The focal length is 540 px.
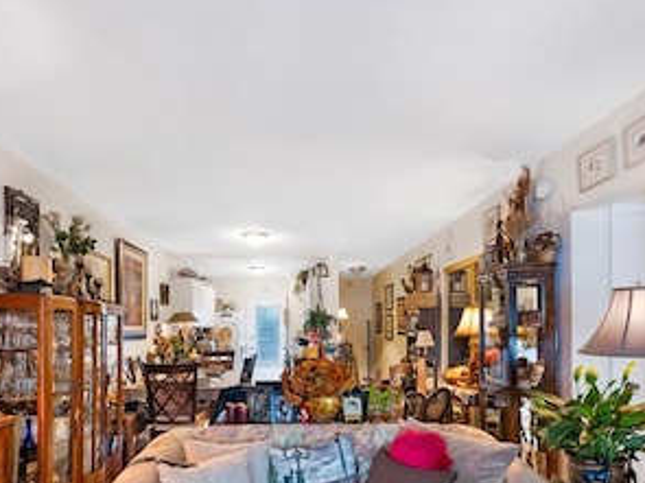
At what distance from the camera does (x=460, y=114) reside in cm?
322

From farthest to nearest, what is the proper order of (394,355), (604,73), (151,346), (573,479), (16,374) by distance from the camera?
(394,355) > (151,346) > (16,374) > (604,73) > (573,479)

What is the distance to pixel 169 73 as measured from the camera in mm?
2605

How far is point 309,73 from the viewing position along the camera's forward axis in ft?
8.71

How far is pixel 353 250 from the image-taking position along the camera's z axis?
8.58m

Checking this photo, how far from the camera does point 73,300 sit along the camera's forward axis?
12.1 feet

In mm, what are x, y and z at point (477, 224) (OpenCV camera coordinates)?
(1533, -148, 5541)

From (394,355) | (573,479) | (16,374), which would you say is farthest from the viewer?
(394,355)

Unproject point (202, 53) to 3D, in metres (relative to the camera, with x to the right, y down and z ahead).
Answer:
(-0.54, -0.82, 2.44)

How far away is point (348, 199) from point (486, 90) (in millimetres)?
2502

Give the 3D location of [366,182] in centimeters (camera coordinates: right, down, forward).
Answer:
(35, -48, 467)

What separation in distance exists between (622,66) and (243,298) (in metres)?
10.0

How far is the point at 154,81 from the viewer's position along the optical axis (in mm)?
2692

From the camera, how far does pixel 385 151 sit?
386 centimetres

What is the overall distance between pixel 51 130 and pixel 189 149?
2.82ft

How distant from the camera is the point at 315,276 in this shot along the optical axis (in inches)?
395

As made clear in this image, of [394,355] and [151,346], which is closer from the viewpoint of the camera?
[151,346]

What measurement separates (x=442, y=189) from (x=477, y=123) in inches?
61.4

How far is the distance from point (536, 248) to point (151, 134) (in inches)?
106

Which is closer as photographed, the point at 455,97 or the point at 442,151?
the point at 455,97

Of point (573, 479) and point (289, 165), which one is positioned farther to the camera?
point (289, 165)

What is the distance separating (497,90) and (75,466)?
11.8ft

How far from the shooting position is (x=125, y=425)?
483cm
